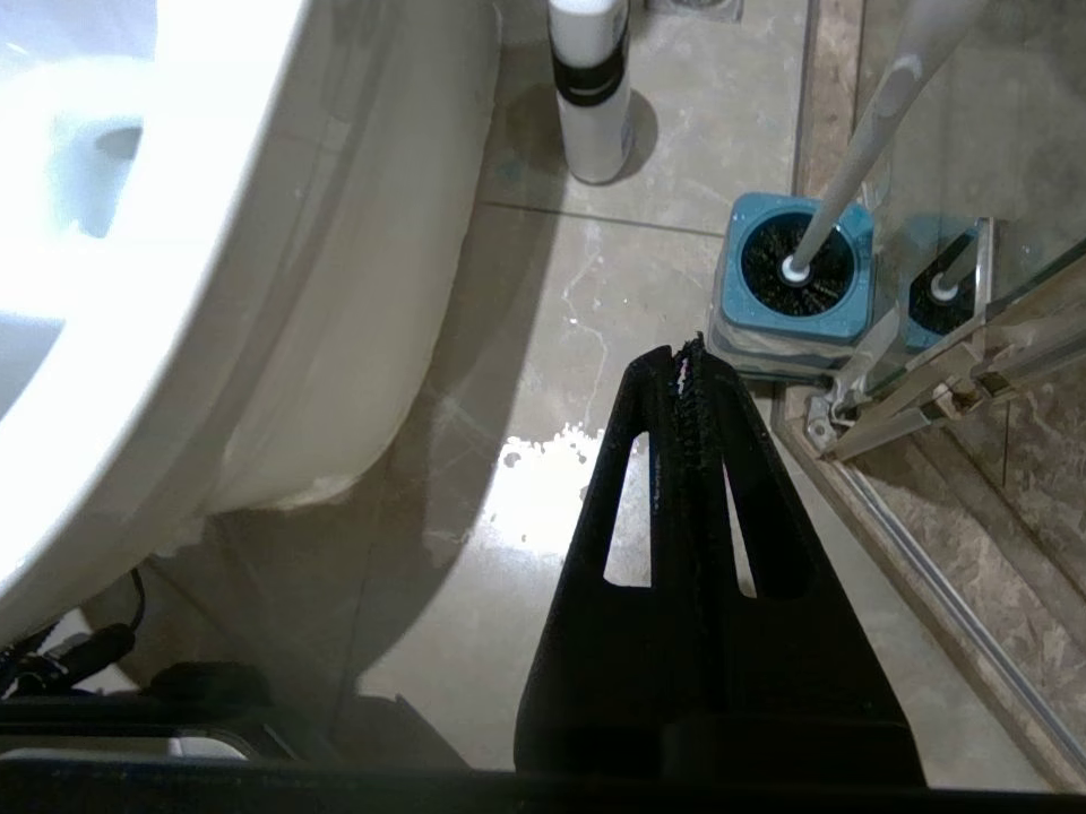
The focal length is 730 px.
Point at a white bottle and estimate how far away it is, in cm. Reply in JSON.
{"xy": [605, 156], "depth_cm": 64.5}
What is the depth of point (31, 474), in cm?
24.1
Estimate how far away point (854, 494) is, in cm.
58.8
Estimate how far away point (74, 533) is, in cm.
24.9
